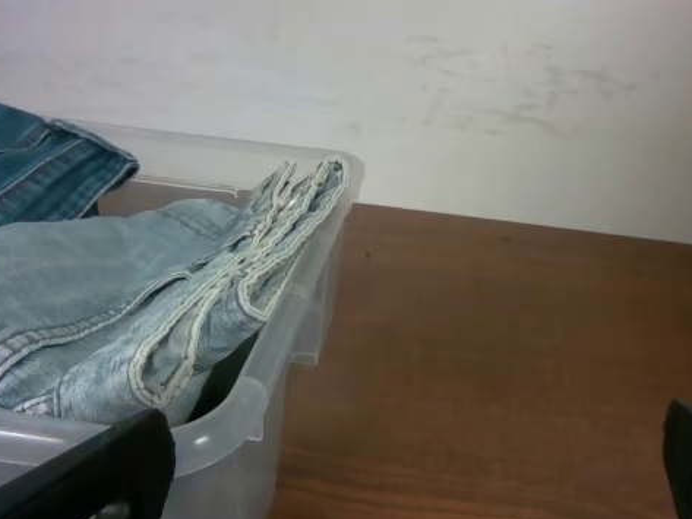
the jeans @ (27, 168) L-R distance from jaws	Left by 24.1 cm.
